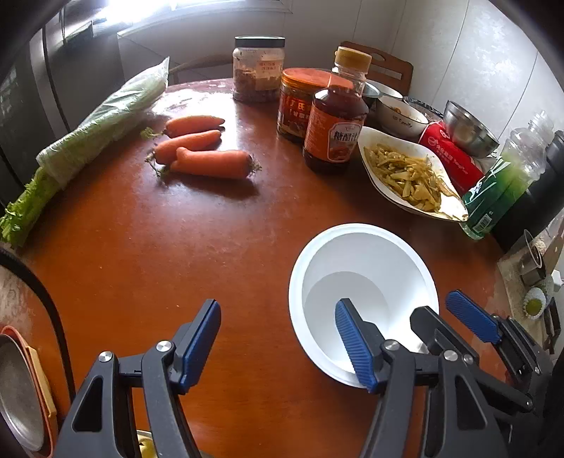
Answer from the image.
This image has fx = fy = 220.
the spot at pixel (x=240, y=76) z distance from camera: 0.310 meters
the reddish-brown wooden counter at (x=212, y=229) depth from viewpoint: 0.199 meters
camera distance the spot at pixel (x=250, y=302) minus the spot at pixel (x=346, y=232): 0.024 meters
the spot at pixel (x=255, y=175) depth from viewpoint: 0.241 meters
camera-to-spot at pixel (x=389, y=141) distance: 0.278 meters
camera proximity the spot at pixel (x=123, y=343) vs the spot at pixel (x=397, y=346): the spot at pixel (x=397, y=346)
